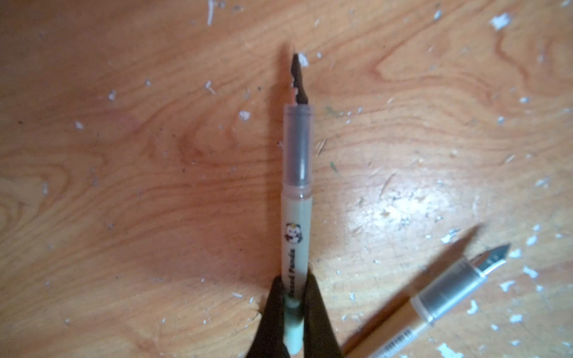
the surface at [141, 90] distance from viewpoint	7 centimetres
distance camera to the pale green pen at [296, 236]	8 centimetres
depth to the bench at [124, 155]	8 centimetres
less depth (the surface at [327, 344] vs the surface at [501, 188])	the surface at [327, 344]
direct distance the pale green pen at [296, 236]–the bench at [124, 155]	7 centimetres
